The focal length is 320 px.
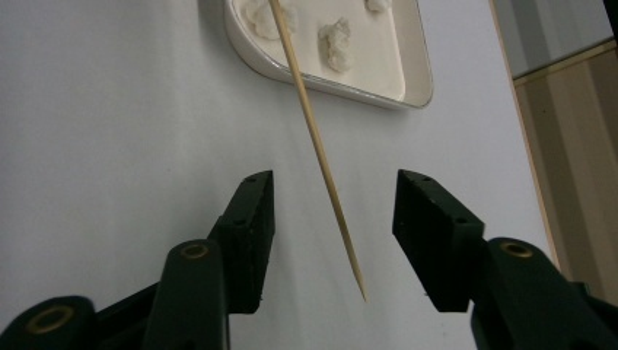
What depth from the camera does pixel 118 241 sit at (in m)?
0.099

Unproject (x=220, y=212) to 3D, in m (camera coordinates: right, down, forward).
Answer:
(-0.034, 0.014, 0.122)

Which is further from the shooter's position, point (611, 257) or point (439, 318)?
point (611, 257)

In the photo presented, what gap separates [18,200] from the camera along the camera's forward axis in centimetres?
8.6

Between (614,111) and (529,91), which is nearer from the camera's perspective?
(614,111)

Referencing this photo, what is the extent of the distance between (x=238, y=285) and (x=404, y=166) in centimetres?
15.9

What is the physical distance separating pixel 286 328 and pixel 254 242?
7.3 cm

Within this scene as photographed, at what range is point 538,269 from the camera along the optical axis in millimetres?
58

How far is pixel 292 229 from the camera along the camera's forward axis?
0.463 feet

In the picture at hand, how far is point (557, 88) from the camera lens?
1.096 m

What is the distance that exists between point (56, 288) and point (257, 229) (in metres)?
0.062

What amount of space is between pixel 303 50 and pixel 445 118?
146mm

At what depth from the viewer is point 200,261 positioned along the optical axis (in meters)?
0.062

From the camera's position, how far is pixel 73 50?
0.103m

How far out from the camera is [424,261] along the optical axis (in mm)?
81

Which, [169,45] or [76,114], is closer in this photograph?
[76,114]

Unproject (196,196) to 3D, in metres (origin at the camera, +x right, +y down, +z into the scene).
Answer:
(-0.042, 0.008, 0.117)

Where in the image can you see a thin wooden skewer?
[321, 153]
